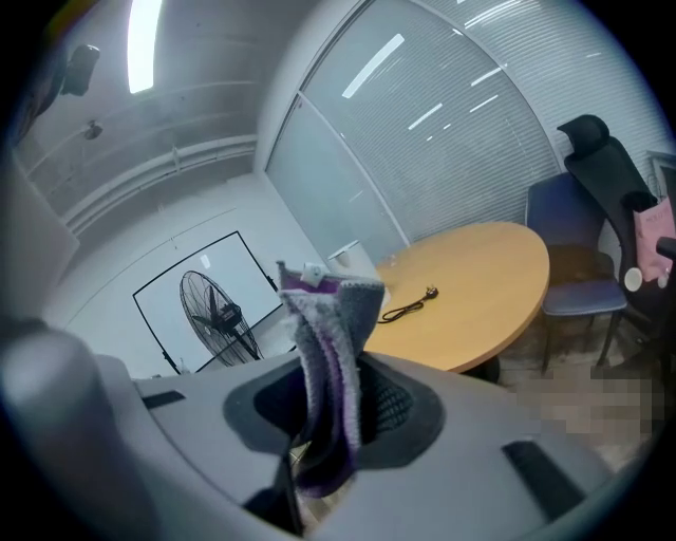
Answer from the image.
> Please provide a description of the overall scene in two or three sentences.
The photo shows an indoor room resembling an office or meeting room, with a wooden-topped table, chairs, a black fan and a whiteboard. Glass partitions with blinds stand behind the table. A piece of grey and purple fabric is in the foreground, near the gripper.
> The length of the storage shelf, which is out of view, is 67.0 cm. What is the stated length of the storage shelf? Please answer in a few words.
67.0 cm
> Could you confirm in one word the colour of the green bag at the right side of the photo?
Pink
> Please report the distance between the lens and the spot at (221, 170). Answer in centimetres. A rough figure will do.
~177 cm
> From where this photo was taken, how far away is the point seen at (344, 255)? Answer in centimetres. A rough figure will do.
~53 cm
